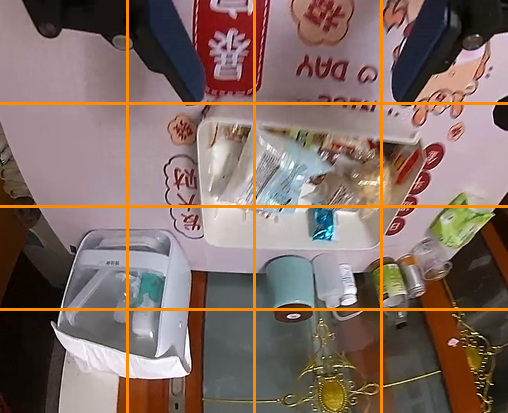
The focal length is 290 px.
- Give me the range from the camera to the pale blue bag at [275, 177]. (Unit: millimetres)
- 383 mm
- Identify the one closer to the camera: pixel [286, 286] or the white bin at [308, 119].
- the white bin at [308, 119]
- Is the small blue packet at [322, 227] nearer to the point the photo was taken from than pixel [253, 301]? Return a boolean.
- true
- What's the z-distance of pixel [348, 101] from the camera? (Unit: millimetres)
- 381 mm
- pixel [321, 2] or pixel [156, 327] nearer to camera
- pixel [321, 2]
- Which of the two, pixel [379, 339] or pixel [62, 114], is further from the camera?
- pixel [379, 339]
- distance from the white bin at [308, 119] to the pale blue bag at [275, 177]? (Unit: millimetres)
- 88 mm
